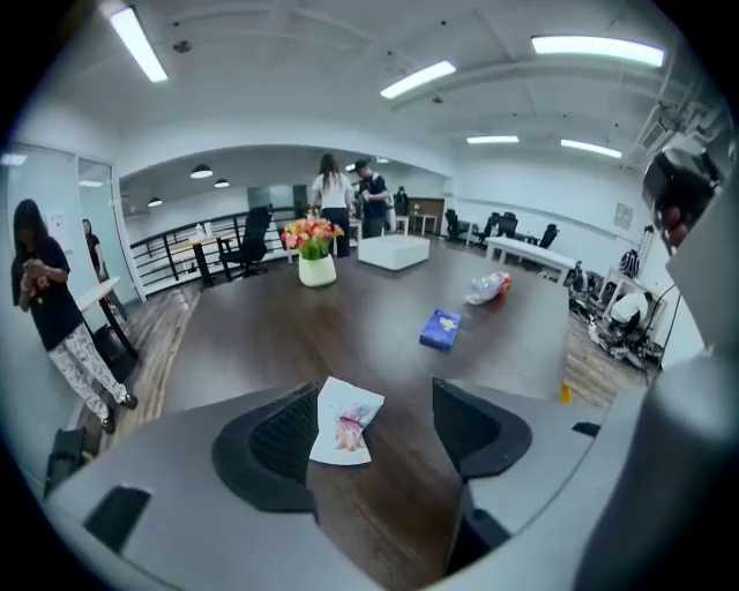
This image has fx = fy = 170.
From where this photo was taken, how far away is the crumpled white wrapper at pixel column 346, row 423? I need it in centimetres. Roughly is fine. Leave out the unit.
16
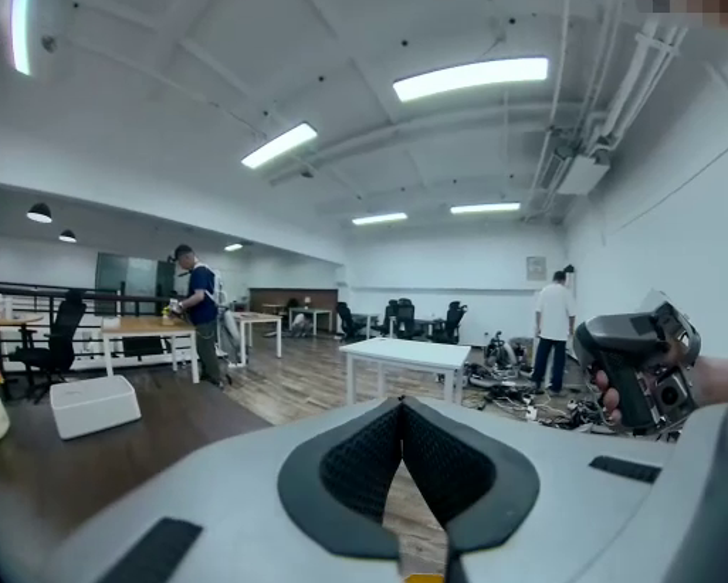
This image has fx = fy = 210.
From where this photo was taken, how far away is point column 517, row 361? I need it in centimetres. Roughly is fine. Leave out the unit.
320
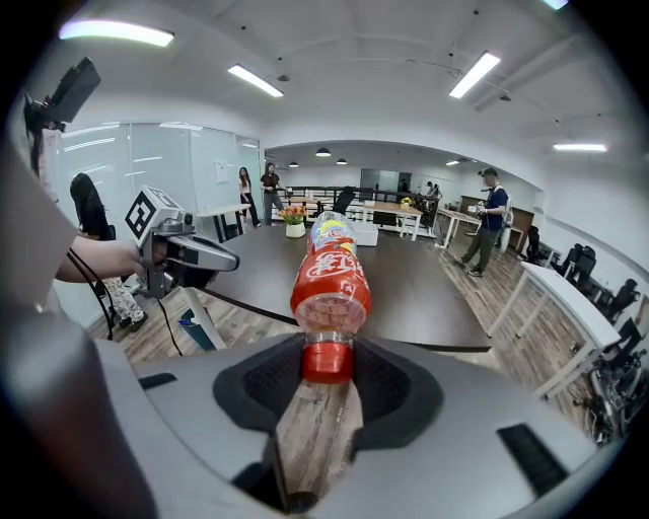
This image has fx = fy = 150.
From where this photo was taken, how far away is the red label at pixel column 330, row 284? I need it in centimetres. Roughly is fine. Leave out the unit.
11
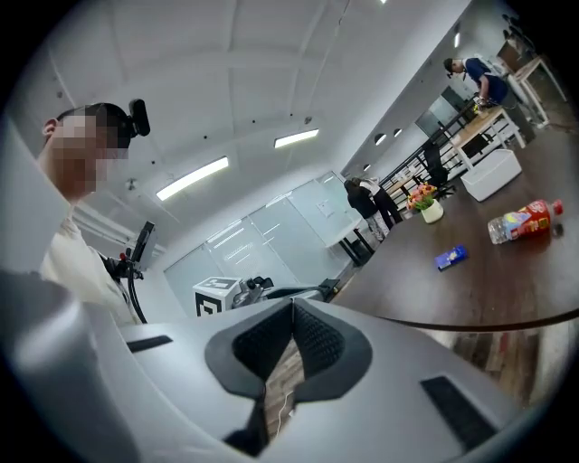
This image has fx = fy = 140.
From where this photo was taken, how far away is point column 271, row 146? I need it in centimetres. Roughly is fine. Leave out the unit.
320
